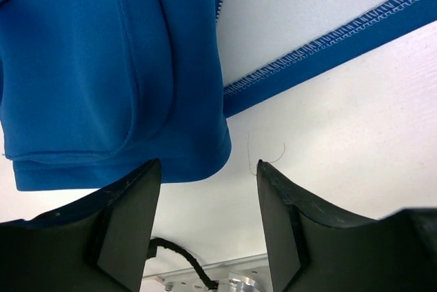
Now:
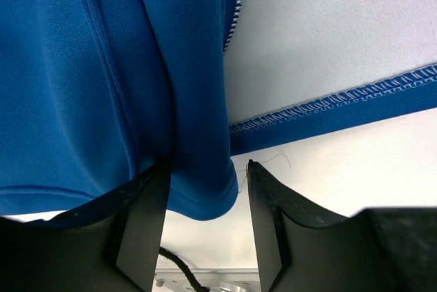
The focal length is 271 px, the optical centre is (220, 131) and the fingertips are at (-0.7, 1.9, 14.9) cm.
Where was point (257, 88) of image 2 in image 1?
[246, 47]
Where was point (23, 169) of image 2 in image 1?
[43, 136]
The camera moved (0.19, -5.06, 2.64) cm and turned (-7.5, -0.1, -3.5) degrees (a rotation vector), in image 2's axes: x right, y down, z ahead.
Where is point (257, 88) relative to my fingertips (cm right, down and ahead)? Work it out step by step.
Same point in image 1: (246, 47)
Lens distortion: small
With the camera's turn undone = (246, 47) rotated by (7.5, 0.1, 3.5) degrees = (254, 8)
Shift in y = 8 - 88 = -80 px
Pixels from centre = 8 - 131 = -123 px
Depth = (focal length · move down - pixels from centre · move ahead) / shift = (271 · (-5.06) - (-123) · 2.64) / (-80) = (-1371.26 - (-324.72)) / (-80) = -1046.54 / (-80) = 13.1 cm
Right of the camera = (x - centre x) · depth / focal length = (257 - 220) · 13.1 / 271 = 1.8 cm
Down from the camera = (y - centre y) · depth / focal length = (88 - 131) · 13.1 / 271 = -2.1 cm
From the fingertips = (right, down, depth) - fingertips = (1.8, -2.1, 13.1) - (-0.7, 1.9, 14.9) = (2.5, -4.0, -1.8) cm
Would closing now pinch that exact spot? no
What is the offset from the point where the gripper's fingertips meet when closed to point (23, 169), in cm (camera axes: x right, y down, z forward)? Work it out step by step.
Same point in image 1: (43, 136)
Lens distortion: small
With the camera's turn undone = (43, 136) rotated by (7.5, 0.1, 3.5) degrees = (43, 90)
Shift in y = 90 - 169 = -79 px
Pixels from centre = 90 - 131 = -41 px
Depth = (focal length · move down - pixels from centre · move ahead) / shift = (271 · (-5.06) - (-41) · 2.64) / (-79) = (-1371.26 - (-108.24)) / (-79) = -1263.02 / (-79) = 16.0 cm
Right of the camera ≈ -11.8 cm
Down from the camera ≈ 2.3 cm
From the fingertips = (right, down, depth) - fingertips = (-11.8, 2.3, 16.0) - (-0.7, 1.9, 14.9) = (-11.1, 0.4, 1.1) cm
Would closing now pinch that exact spot? no
